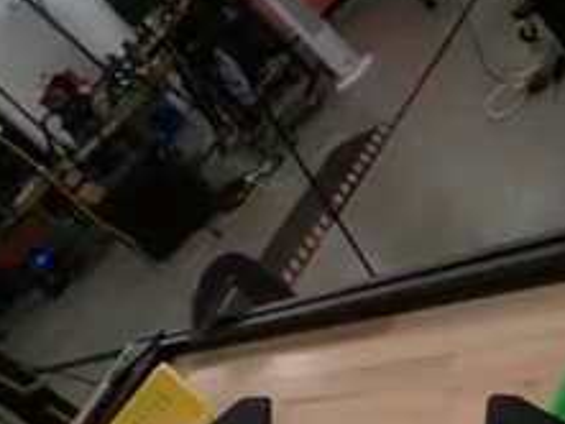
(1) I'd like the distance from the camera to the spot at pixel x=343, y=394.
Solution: The depth is 502 mm.
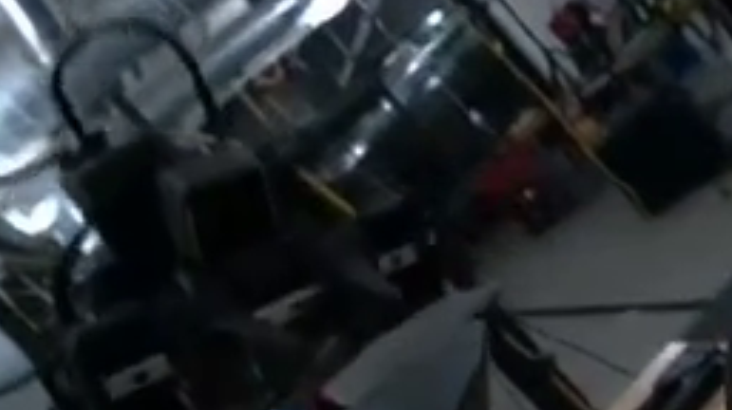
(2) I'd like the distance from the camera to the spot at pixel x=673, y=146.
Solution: The depth is 4482 mm.
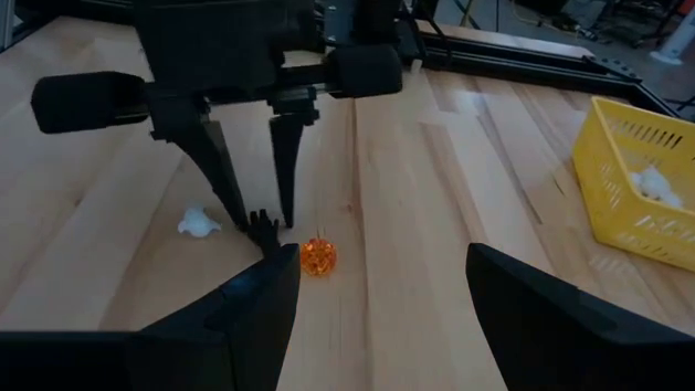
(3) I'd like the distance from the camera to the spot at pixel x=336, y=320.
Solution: The depth is 198 mm.
